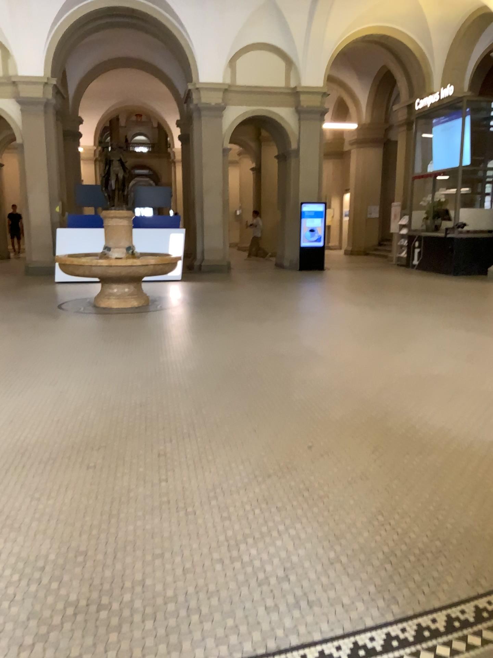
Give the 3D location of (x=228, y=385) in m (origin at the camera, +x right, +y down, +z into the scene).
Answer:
(-0.16, 0.49, 4.55)

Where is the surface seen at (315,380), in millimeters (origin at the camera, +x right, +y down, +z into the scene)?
(582, 455, 4676)

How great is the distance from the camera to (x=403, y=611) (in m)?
1.95

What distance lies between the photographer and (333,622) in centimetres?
189

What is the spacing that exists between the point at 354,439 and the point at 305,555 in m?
1.28

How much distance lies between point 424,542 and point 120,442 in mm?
1883

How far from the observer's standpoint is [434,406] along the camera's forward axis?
407cm

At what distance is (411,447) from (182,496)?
4.75 ft

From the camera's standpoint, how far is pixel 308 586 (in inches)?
82.4

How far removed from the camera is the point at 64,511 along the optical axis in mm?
2605

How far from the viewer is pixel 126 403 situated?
412 centimetres

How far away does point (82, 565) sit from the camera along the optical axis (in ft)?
7.26

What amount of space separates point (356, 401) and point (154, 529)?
2.15 m

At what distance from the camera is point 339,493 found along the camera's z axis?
2.78 m

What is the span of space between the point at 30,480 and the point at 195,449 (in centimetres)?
93

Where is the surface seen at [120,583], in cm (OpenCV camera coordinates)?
(-49, 98, 210)

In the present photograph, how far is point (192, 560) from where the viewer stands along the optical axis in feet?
7.38
